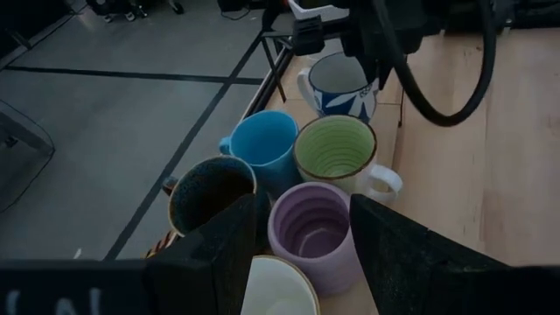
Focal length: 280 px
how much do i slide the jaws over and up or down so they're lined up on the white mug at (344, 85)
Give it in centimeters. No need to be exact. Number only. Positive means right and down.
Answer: (7, -2)
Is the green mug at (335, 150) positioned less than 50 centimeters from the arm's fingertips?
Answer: yes
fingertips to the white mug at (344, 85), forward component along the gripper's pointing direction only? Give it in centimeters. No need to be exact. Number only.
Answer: 26
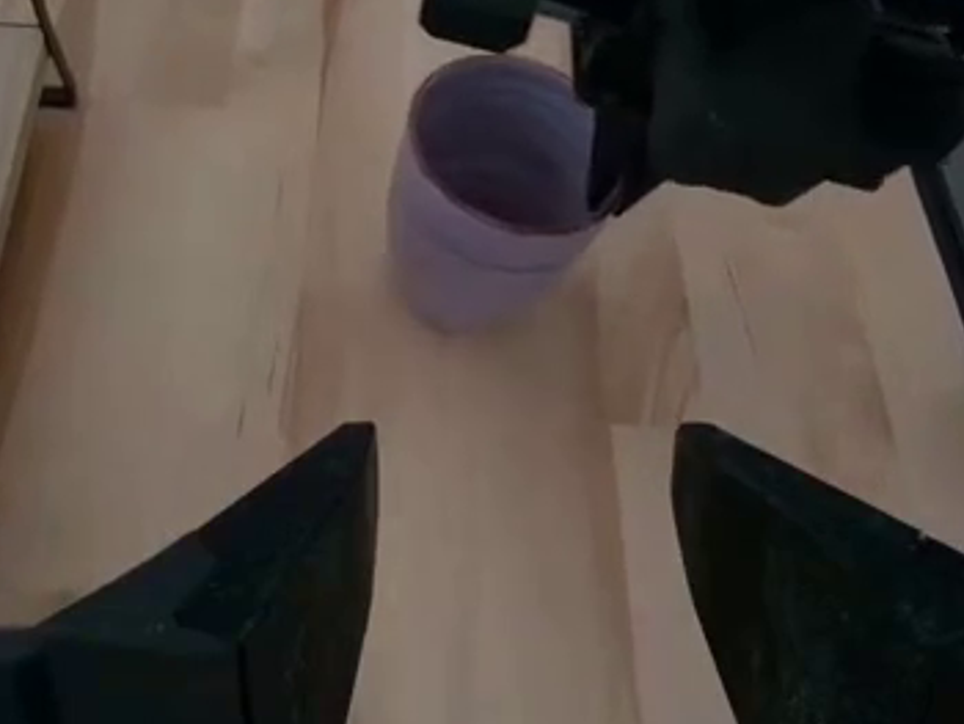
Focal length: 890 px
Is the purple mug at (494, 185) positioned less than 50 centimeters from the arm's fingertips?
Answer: yes
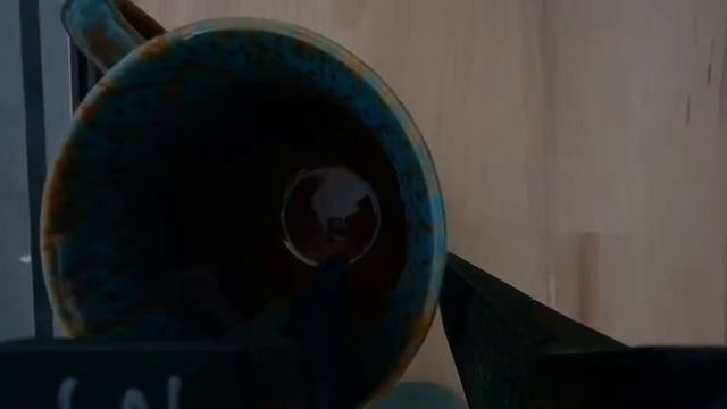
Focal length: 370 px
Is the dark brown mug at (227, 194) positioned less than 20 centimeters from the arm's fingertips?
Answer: yes
